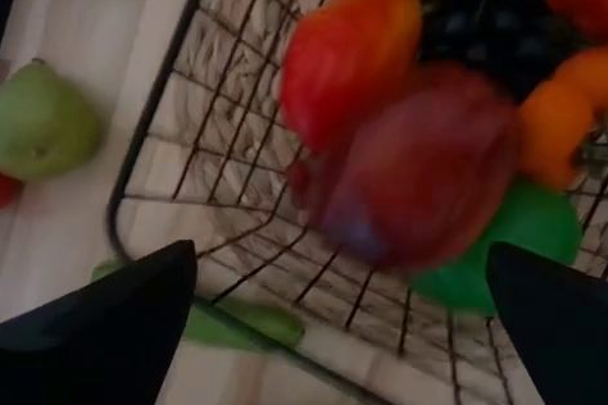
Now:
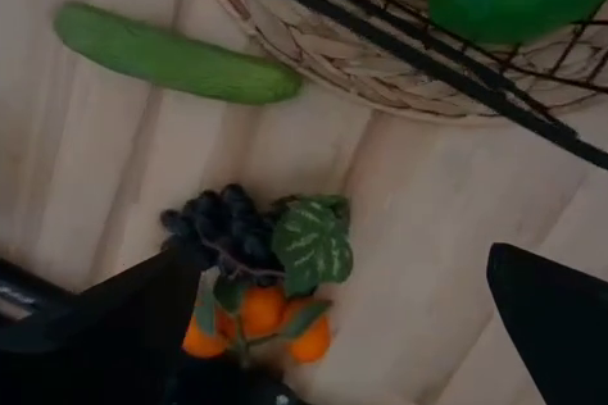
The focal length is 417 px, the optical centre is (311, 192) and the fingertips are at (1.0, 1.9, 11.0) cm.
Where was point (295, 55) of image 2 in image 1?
[294, 304]
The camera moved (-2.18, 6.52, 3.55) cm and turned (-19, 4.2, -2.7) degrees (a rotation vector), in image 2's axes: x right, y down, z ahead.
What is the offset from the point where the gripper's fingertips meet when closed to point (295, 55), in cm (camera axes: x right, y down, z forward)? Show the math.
Same point in image 1: (294, 304)
Lens distortion: small
Without the rotation = (294, 304) rotated by (19, -4.2, 2.7) degrees = (262, 162)
Disparity in y = 162 − 55 = 107 px
Pixels from centre = 162 − 192 = -30 px
Depth = (focal length × move down − pixels from centre × move ahead) ÷ disparity = (417 × 6.52 − (-30) × 3.55) ÷ 107 = (2718.84 − (-106.5)) ÷ 107 = 2825.34 ÷ 107 = 26.4 cm
Right of the camera = (x − centre x) × depth ÷ focal length = (295 − 311) × 26.4 ÷ 417 = -1.0 cm
Down from the camera = (y − centre y) × depth ÷ focal length = (55 − 192) × 26.4 ÷ 417 = -8.7 cm
Offset = (right, down, depth) − fingertips = (-1.0, -8.7, 26.4) − (1.0, 1.9, 11.0) = (-2.0, -10.6, 15.4) cm
Is that point where the fingertips would close? no
